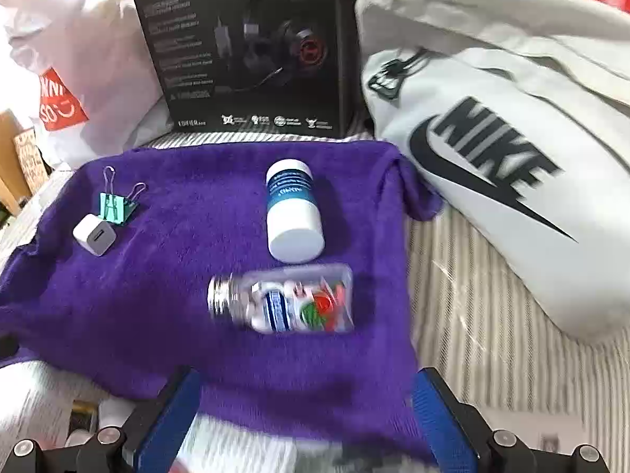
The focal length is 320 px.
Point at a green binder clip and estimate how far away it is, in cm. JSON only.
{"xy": [115, 208], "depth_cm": 25.6}
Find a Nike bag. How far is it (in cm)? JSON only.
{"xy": [538, 179], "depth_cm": 14.5}
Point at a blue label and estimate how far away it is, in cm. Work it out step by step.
Pixel: (290, 184)
Edge pixels: (267, 191), (311, 185)
Size in the image = √((311 - 267)² + (191 - 185)²) = 44 px
Physical size ≈ 3.1 cm
Distance = focal length · physical size / size in the image = 320 · 3.1 / 44 = 22.5 cm
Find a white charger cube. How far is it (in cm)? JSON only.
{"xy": [94, 236], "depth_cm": 23.1}
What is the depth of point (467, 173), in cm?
19.3
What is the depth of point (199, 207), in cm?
26.2
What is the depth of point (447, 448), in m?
0.079
